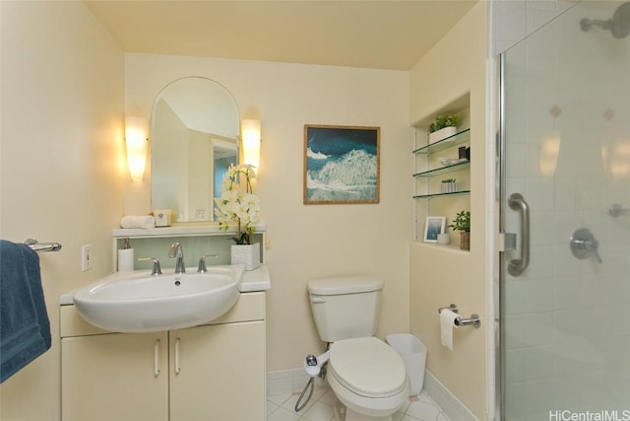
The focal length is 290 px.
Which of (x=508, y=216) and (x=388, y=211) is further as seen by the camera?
(x=388, y=211)

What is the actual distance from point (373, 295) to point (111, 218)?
1.52 meters

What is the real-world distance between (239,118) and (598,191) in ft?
5.88

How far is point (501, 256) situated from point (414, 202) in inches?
30.9

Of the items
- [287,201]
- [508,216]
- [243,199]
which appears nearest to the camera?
[508,216]

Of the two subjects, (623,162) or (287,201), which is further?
(287,201)

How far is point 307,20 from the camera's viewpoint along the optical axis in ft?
4.83

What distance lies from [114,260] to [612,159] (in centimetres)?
229

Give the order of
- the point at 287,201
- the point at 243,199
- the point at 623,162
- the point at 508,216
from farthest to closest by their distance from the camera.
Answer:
the point at 287,201
the point at 243,199
the point at 508,216
the point at 623,162

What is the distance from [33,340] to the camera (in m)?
0.89

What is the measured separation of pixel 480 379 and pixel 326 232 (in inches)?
43.7

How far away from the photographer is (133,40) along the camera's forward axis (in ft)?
5.30

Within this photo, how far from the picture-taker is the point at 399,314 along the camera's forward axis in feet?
6.68

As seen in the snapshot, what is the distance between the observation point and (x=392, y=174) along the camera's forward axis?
2023mm

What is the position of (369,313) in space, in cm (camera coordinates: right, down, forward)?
(33, 61, 176)

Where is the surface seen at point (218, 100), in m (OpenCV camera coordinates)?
(-0.60, -0.68, 1.81)

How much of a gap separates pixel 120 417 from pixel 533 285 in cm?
184

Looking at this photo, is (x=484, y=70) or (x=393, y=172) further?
(x=393, y=172)

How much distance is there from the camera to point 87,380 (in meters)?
1.17

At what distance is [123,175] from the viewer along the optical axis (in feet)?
5.62

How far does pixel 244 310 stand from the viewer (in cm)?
128

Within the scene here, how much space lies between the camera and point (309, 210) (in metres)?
1.92

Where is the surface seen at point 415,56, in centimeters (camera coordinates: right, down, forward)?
(63, -96, 184)
